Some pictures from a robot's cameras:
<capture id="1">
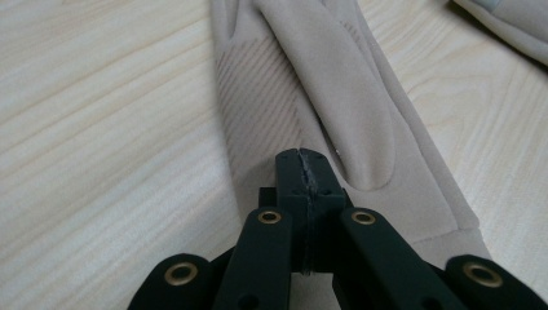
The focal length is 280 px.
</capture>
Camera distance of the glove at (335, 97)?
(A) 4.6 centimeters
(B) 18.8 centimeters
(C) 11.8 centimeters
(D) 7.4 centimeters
(C)
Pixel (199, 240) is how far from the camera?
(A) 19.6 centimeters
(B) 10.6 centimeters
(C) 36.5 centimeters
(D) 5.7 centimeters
(B)
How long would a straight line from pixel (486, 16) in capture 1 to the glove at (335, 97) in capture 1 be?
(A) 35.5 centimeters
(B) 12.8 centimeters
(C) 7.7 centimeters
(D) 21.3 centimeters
(B)
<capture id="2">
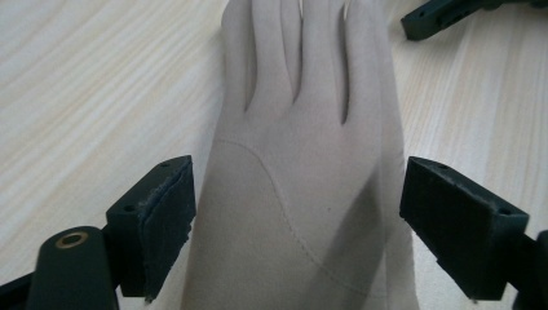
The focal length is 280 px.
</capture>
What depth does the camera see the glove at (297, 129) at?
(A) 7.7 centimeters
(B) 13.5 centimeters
(B)
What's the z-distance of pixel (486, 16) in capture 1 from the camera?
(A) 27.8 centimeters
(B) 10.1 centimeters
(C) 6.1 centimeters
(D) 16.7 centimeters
(D)
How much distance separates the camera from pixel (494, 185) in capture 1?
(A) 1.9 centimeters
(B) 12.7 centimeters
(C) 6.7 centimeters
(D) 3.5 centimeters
(B)
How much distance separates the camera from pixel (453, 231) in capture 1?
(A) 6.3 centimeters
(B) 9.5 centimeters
(B)
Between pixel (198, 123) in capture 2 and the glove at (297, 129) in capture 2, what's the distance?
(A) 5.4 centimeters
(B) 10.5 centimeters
(A)
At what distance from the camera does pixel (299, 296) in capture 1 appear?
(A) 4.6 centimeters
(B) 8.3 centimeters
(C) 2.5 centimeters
(B)
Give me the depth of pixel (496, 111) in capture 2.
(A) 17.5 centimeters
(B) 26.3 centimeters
(A)
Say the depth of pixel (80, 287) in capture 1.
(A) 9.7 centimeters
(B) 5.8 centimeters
(A)
